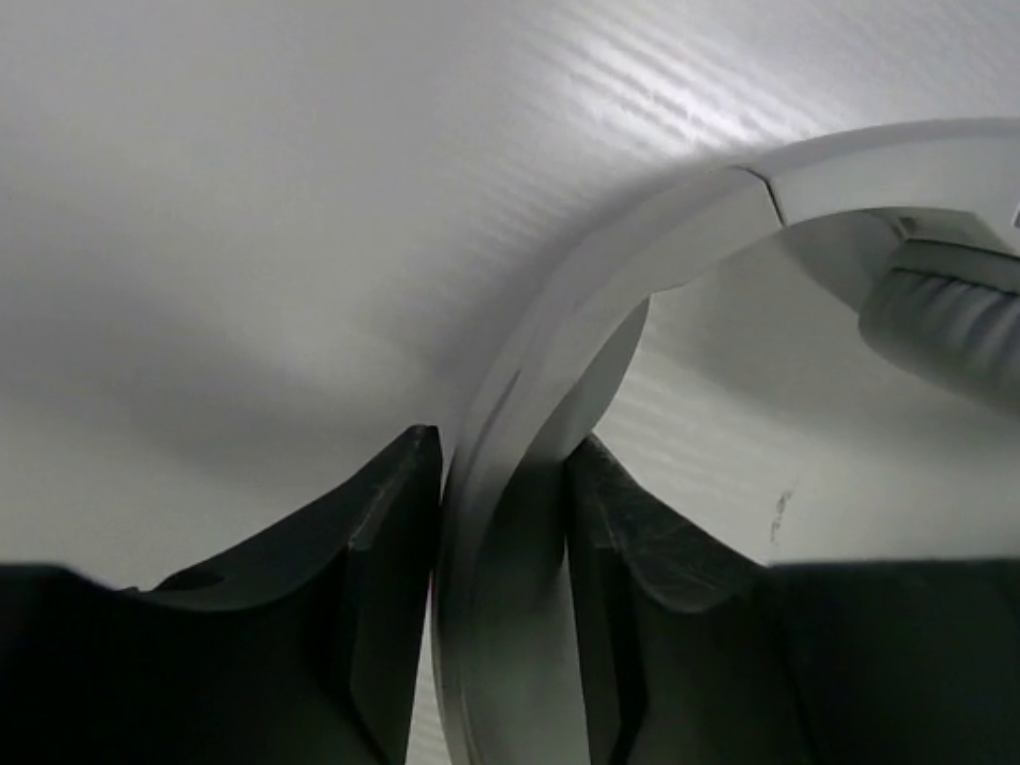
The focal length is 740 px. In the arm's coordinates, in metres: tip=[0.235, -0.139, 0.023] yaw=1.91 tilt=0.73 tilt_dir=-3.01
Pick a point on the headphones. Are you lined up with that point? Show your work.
Headphones: pixel (994, 295)
Spot straight below the gripper: (497, 441)
Gap right in the image ≈ 0.081 m
Gap up in the image ≈ 0.031 m
Image right, in the arm's axes = (cos(yaw), sin(yaw)) = (cos(1.91), sin(1.91)) = (-0.333, 0.943)
Image up, in the arm's axes = (-sin(yaw), cos(yaw)) = (-0.943, -0.333)
Move = gap right × image right + gap up × image up = 0.081 × (-0.333, 0.943) + 0.031 × (-0.943, -0.333) = (-0.056, 0.066) m
Target = tip + move = (0.235, -0.139) + (-0.056, 0.066) = (0.179, -0.073) m
Distance to move = √((-0.056)² + 0.066²) = 0.087 m
Lined up (within 0.02 m)? 0.087 ≥ 0.02, so no
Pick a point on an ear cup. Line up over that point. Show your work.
Ear cup: pixel (1011, 332)
Spot straight below the gripper: (497, 441)
Gap right in the image ≈ 0.080 m
Gap up in the image ≈ 0.025 m
Image right, in the arm's axes = (cos(yaw), sin(yaw)) = (cos(1.91), sin(1.91)) = (-0.333, 0.943)
Image up, in the arm's axes = (-sin(yaw), cos(yaw)) = (-0.943, -0.333)
Move = gap right × image right + gap up × image up = 0.080 × (-0.333, 0.943) + 0.025 × (-0.943, -0.333) = (-0.050, 0.067) m
Target = tip + move = (0.235, -0.139) + (-0.050, 0.067) = (0.185, -0.072) m
Distance to move = √((-0.050)² + 0.067²) = 0.084 m
Lined up before moving (within 0.02 m)? 0.084 ≥ 0.02, so no
